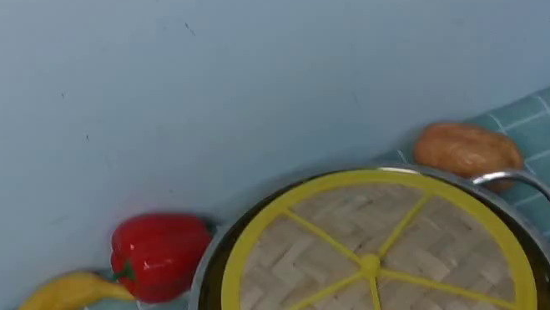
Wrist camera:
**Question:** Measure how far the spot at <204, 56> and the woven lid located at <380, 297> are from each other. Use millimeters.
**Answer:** 211mm

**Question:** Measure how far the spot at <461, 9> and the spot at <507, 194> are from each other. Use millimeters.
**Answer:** 164mm

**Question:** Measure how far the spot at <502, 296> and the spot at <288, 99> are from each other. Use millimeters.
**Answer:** 222mm

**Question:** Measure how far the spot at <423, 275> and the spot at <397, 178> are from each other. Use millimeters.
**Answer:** 95mm

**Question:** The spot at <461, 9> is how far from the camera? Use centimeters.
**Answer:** Depth: 63.7cm.

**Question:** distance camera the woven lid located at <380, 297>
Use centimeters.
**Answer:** 52.8cm from the camera.

